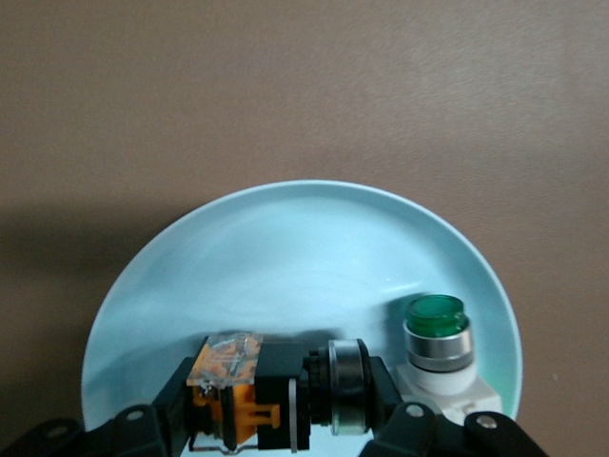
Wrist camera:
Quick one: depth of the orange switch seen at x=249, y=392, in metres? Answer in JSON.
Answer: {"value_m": 0.13}
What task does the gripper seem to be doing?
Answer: It seems to be picking up or placing a switch part on a plate.
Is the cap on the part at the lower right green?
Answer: Yes, it is green.
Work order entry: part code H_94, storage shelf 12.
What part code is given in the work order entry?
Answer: The part code is H_94.
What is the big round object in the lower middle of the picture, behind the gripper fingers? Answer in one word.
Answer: Plate
